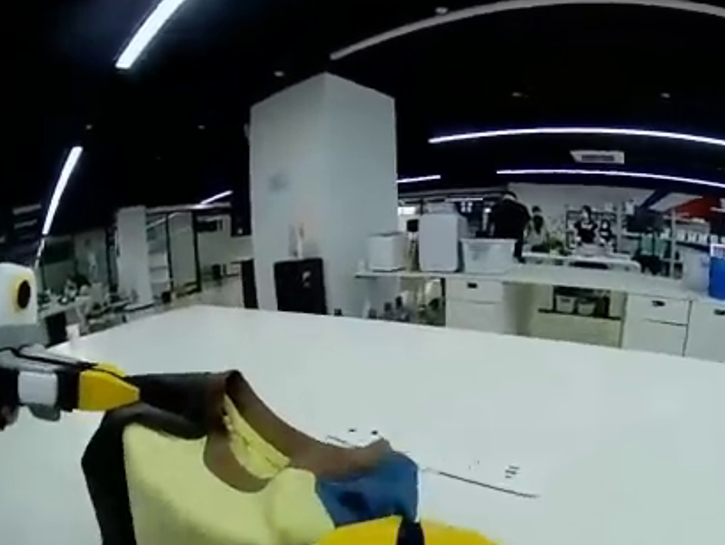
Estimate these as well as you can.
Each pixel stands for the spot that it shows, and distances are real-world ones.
Prompt: how far is it point (414, 425) to point (568, 360)
Roughly is fine.
Response: 435 mm

Prompt: how far is it point (439, 400) to point (600, 250)
Roughly is fine.
Response: 5137 mm

Prompt: how far is it point (320, 257) to point (695, 278)
Roughly is fine.
Response: 2698 mm

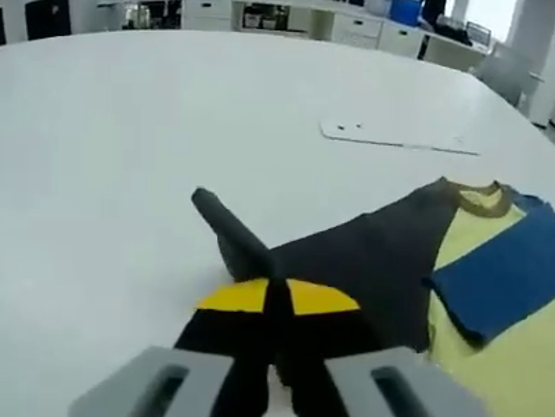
Prompt: how far is it point (435, 57) to point (141, 18)
Roughly is fine.
Response: 3027 mm

Prompt: how far is it point (292, 132) to point (227, 148)
Roughly is fine.
Response: 97 mm

Prompt: how far is it point (515, 172) to point (355, 288)
Roughly is fine.
Response: 413 mm

